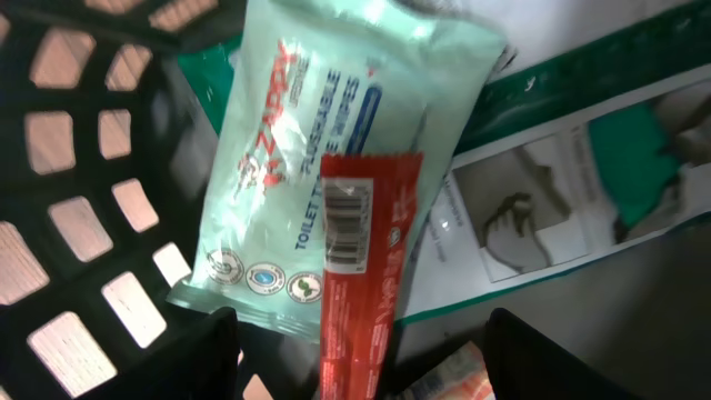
<question>Verify: TCP axis passes within 0.4 inches of the barcode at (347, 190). Return a boolean.</question>
<answer>false</answer>
<question>Forward distance along the tool axis, fingertips to the barcode? Use a full sentence.</question>
<answer>Only counting the approach direction, the barcode is forward of the fingertip plane by 1.2 inches.</answer>
